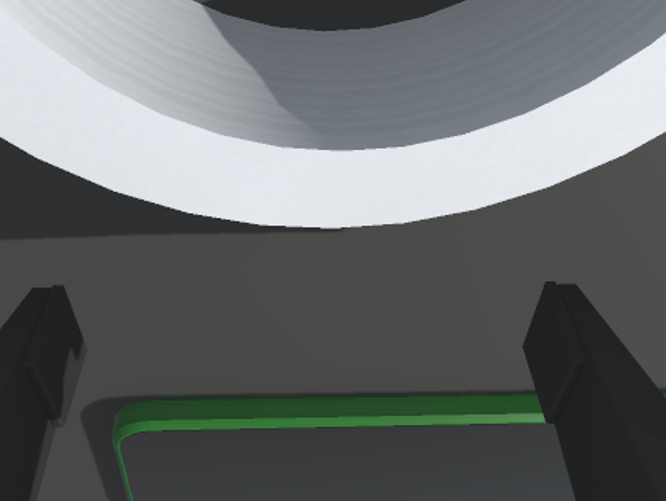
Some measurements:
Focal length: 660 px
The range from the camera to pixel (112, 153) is 7 cm.
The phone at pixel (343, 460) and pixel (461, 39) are 13 cm apart.
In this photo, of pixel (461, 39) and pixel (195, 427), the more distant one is pixel (195, 427).
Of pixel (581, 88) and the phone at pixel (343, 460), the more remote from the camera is the phone at pixel (343, 460).
